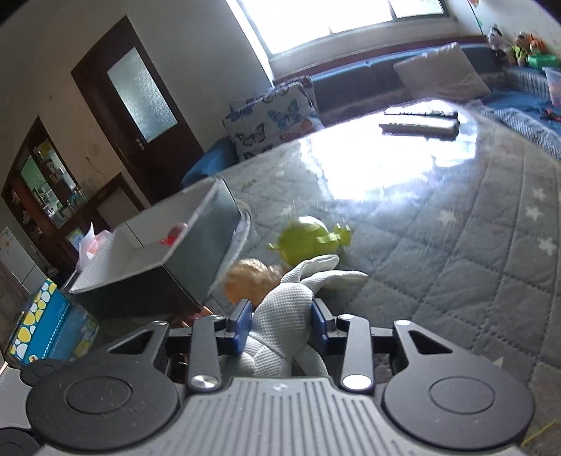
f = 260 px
What's the depth of the point at (x=333, y=71) in this frame, in inches? No need to be exact.

64

Which lies at a shorter distance from the camera: the point at (x=106, y=213) or the point at (x=500, y=259)?

point at (x=500, y=259)

Distance of the point at (x=139, y=102) from the lens, in inches? No need to be exact.

88

